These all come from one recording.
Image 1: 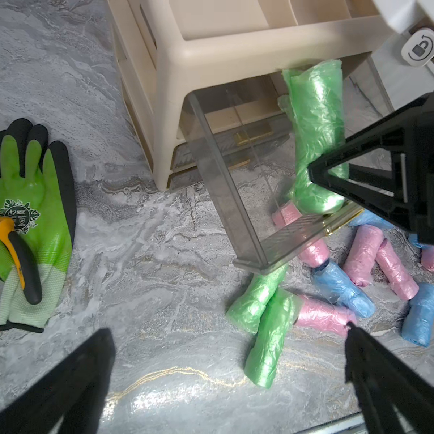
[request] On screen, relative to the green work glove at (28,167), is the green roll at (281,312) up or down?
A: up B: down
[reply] B
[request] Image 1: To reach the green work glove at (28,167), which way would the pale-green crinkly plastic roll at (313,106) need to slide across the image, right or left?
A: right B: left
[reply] B
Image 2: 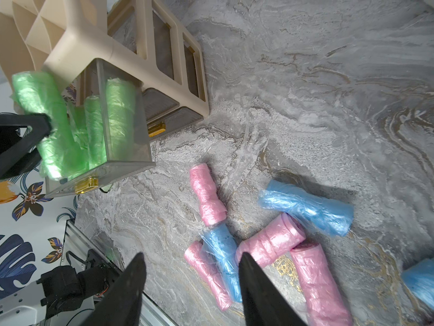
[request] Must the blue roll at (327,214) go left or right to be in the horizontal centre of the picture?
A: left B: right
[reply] A
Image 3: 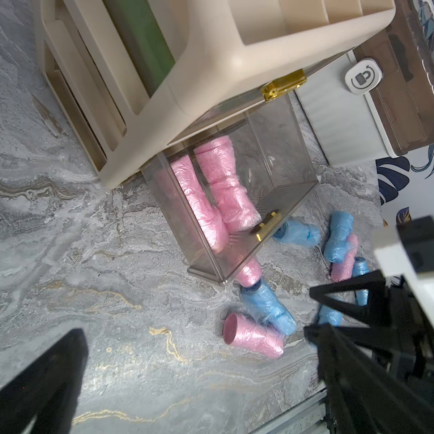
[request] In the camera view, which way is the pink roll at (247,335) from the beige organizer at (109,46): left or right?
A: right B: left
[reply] A
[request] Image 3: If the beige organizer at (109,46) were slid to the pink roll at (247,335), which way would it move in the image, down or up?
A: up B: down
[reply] B
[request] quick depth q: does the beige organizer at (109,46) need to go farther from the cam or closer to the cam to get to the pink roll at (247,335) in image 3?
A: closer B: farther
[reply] B
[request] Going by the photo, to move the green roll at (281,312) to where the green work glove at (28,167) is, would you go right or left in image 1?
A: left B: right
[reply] A
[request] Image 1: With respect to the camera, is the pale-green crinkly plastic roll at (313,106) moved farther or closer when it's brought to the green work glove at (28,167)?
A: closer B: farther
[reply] B
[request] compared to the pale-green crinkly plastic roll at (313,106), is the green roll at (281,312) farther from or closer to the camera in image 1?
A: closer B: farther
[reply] B
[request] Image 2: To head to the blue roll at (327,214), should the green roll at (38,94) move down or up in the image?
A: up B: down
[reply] B
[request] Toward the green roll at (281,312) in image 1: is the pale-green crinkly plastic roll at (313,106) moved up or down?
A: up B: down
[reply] B
